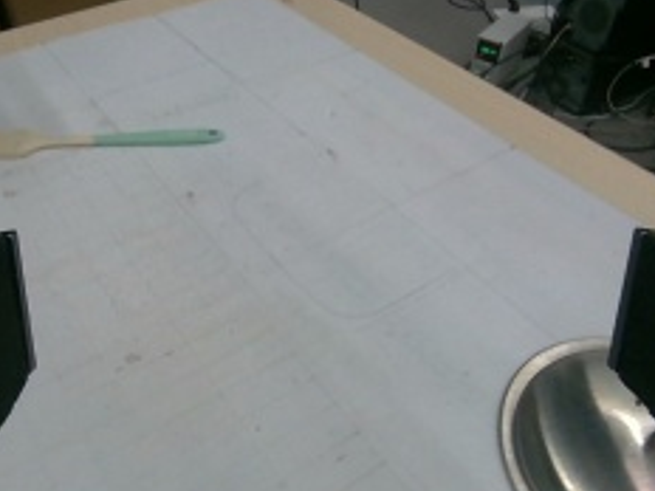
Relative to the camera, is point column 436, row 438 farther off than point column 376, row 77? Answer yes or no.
no
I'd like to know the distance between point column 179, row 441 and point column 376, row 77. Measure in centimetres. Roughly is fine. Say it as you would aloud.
thirty-nine centimetres
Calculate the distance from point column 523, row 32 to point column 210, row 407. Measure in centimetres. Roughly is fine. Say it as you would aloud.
one hundred seventy-two centimetres
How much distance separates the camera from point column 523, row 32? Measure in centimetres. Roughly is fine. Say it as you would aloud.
one hundred seventy-eight centimetres
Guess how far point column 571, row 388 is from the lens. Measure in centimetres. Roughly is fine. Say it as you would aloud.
thirty-five centimetres
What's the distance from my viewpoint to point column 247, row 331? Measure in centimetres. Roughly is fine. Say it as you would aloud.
thirty-six centimetres
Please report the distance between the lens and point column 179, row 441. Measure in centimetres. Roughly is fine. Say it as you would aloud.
thirty-one centimetres
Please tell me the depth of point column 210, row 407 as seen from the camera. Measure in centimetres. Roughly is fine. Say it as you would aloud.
thirty-two centimetres
